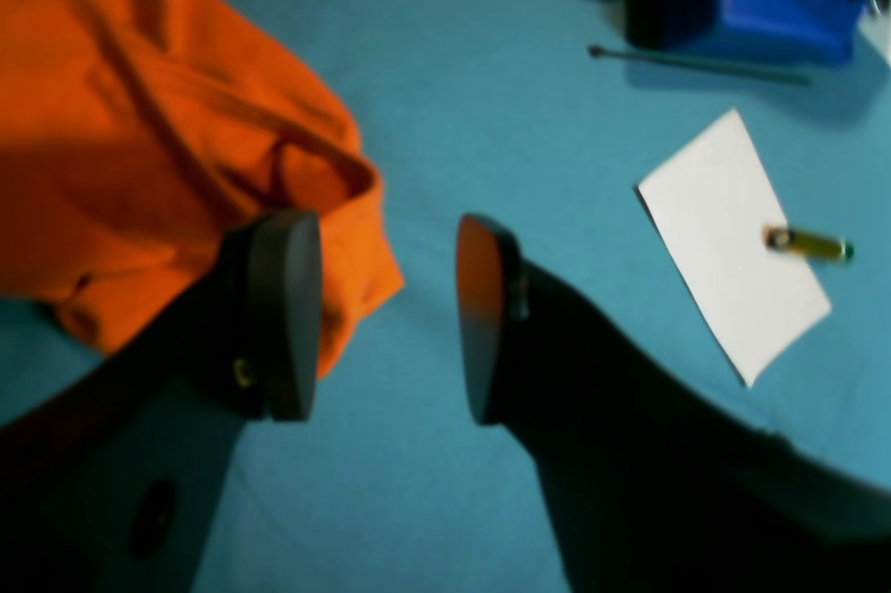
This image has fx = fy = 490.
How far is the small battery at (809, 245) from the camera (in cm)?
29.1
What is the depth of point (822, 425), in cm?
30.1
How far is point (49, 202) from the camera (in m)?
0.156
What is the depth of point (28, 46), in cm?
14.6
